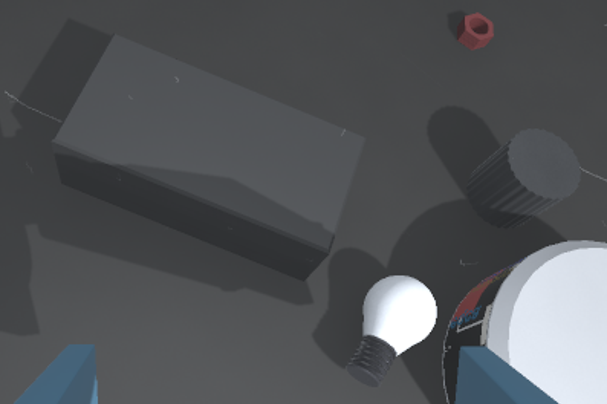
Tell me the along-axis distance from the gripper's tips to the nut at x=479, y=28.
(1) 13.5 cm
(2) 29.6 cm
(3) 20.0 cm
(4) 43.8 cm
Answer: (1) 13.5 cm
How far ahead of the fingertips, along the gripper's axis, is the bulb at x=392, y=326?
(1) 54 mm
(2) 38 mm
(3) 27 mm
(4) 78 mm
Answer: (2) 38 mm
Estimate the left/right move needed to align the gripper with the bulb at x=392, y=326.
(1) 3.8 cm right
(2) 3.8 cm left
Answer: (1) 3.8 cm right
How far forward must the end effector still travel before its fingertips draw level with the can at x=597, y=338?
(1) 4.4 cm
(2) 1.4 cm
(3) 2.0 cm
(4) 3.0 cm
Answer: (4) 3.0 cm
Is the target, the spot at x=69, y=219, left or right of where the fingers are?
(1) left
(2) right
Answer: (1) left
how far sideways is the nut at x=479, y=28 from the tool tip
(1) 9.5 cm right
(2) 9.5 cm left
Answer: (1) 9.5 cm right
